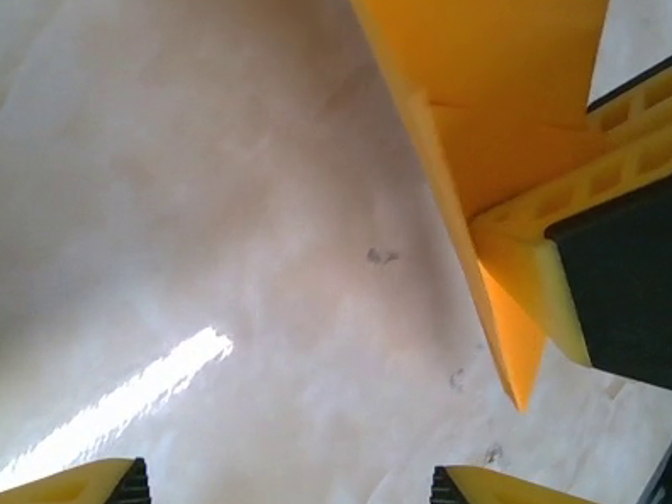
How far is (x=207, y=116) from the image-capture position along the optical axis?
0.141 m

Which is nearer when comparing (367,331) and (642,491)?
(367,331)

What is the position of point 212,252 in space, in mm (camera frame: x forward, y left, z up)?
(144, 27, 0)

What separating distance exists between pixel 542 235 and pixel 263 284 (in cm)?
6.2

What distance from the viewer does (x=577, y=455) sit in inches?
11.05

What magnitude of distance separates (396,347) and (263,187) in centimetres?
6.6

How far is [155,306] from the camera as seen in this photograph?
0.134 metres

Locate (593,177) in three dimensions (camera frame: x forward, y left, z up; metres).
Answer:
(0.138, -0.052, 0.015)

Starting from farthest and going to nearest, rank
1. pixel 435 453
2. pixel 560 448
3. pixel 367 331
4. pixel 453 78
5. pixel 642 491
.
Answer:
pixel 642 491
pixel 560 448
pixel 435 453
pixel 367 331
pixel 453 78

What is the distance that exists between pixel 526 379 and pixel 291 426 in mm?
72

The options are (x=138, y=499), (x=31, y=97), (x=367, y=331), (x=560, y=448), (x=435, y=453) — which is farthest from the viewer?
(x=560, y=448)

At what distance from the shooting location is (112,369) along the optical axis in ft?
0.421

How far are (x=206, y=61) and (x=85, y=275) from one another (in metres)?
0.052

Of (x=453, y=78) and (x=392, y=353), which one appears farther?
(x=392, y=353)

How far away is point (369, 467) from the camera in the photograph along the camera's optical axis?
186mm

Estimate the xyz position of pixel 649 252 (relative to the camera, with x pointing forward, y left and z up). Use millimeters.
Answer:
(124, -56, 0)

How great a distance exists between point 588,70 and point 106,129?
0.101 metres

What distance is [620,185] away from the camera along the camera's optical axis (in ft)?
0.424

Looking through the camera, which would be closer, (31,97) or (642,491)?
(31,97)

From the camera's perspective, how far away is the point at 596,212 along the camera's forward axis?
12.7 cm

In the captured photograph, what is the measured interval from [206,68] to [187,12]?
0.012 m

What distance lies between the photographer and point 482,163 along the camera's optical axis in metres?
0.157

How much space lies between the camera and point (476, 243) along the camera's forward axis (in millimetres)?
163
